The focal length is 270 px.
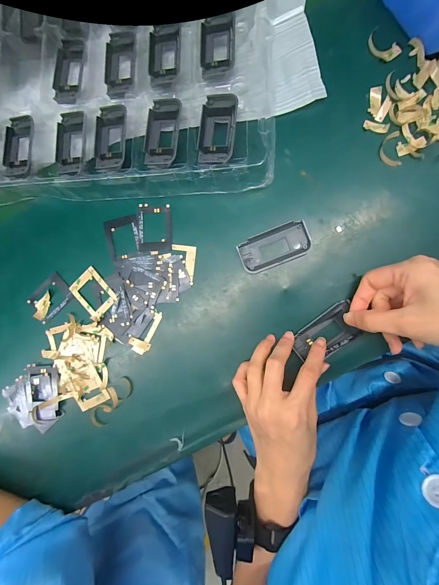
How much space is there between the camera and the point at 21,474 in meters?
0.343

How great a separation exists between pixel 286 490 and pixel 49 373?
11.42 inches

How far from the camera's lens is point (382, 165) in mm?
287

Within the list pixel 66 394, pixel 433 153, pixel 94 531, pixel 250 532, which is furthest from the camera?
pixel 94 531

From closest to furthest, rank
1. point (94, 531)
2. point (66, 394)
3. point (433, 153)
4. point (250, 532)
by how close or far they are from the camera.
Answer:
point (250, 532), point (433, 153), point (66, 394), point (94, 531)

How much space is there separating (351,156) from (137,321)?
0.295m

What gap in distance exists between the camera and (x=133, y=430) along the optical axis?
0.319m

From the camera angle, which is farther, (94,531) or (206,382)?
(94,531)

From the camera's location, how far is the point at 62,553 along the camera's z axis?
29.1cm

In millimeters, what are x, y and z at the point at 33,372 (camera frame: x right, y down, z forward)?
(-225, 96, 333)

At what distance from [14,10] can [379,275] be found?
0.528 metres

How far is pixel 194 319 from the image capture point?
1.025 ft

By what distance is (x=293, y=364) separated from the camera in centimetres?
29.2

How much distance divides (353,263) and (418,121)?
156mm

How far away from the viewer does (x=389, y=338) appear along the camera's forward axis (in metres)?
0.267

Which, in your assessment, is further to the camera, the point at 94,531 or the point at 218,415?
the point at 94,531

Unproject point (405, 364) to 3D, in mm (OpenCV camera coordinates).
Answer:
(260, 101, 384)

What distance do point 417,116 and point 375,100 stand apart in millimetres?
45

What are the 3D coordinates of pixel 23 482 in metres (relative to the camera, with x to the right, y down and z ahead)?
(-0.245, 0.237, 0.343)

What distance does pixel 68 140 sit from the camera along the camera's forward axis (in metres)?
0.323

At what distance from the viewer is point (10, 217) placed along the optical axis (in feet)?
1.161

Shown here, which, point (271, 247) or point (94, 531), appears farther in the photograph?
point (94, 531)

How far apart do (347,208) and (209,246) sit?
0.503ft
